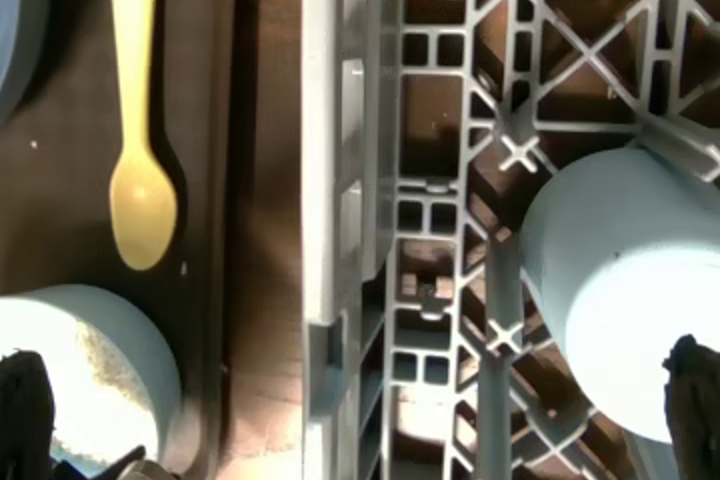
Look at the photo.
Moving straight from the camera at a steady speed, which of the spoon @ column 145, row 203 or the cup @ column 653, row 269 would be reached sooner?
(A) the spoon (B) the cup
B

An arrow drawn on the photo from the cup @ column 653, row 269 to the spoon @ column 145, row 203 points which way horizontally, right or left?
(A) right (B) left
B

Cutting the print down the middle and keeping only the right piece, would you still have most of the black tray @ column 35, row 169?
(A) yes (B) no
B

